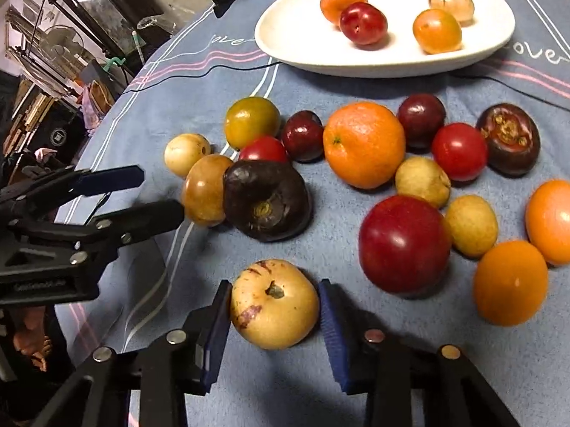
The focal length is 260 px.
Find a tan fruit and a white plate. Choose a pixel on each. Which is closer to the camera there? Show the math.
Tan fruit: at (274, 303), depth ≈ 10.0 cm
White plate: at (293, 32), depth ≈ 22.1 cm
Comparison: 10.0 < 22.1
Closer: tan fruit
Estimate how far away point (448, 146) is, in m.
0.099
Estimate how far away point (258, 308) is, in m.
0.098
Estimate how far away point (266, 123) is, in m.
0.164
